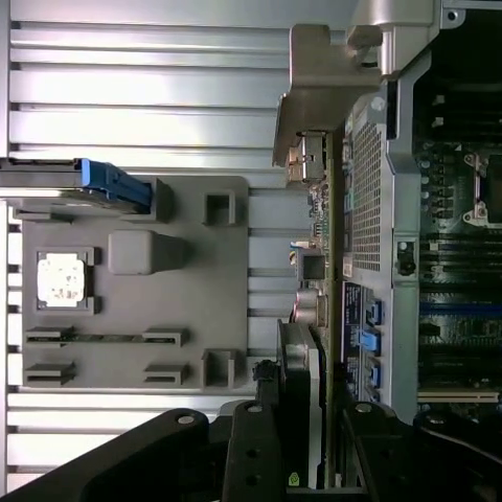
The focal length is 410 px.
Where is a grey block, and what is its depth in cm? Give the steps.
Pixel: (136, 251)
Edge pixels: (147, 230), (147, 274)
Size in pixels = 274 − 230 = 44 px
Real size ≈ 2.8 cm
Depth = focal length × real size ÷ size in pixels = 410 × 2.8 ÷ 44 = 26.1 cm
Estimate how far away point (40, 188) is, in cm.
25.2
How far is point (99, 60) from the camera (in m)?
0.403
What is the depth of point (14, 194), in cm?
25.3
